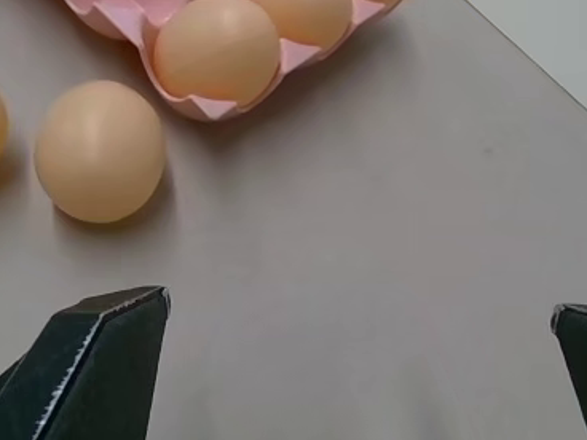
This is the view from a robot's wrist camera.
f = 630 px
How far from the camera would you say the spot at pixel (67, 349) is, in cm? 6.9 cm.
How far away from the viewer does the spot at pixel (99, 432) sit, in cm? 7.0 cm.
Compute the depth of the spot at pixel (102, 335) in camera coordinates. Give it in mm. 73 mm.
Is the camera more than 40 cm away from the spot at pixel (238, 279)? No.
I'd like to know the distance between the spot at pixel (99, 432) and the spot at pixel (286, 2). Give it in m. 0.204 m.
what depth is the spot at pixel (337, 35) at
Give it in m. 0.257 m.
